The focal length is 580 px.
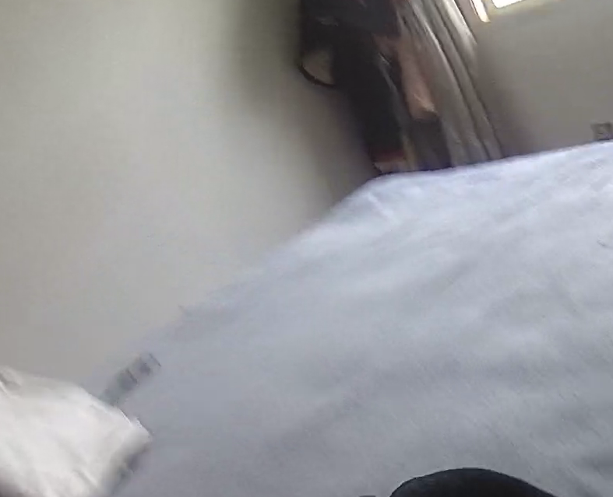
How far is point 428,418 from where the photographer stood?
0.485m

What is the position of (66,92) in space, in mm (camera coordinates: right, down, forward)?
(-808, -550, 1789)

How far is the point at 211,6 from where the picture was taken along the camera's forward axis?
2.236 meters

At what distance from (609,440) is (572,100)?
227.0 cm

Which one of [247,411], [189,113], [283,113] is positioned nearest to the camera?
[247,411]

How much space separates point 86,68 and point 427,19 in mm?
1408

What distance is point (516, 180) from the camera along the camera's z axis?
4.109 ft

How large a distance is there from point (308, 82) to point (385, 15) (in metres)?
0.457

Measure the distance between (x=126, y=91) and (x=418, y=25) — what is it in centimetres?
123.8

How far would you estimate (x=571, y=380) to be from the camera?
1.439 feet

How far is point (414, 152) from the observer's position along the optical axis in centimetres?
262.6

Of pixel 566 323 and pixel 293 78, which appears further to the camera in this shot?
pixel 293 78

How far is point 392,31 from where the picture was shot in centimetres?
237.6

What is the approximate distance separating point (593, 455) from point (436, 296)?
43.1cm

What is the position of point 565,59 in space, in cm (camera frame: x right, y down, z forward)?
(105.9, -86.0, 222.8)

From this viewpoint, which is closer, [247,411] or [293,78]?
[247,411]

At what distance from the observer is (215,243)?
83.94 inches

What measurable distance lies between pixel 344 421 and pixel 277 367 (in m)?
0.228

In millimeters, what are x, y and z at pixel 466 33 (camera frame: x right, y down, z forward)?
(661, -982, 2388)

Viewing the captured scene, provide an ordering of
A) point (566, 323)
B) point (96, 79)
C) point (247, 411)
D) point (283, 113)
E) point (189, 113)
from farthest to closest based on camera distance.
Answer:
1. point (283, 113)
2. point (189, 113)
3. point (96, 79)
4. point (247, 411)
5. point (566, 323)

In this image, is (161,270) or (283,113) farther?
(283,113)

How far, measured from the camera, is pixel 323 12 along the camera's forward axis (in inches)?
92.68

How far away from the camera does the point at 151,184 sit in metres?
1.984
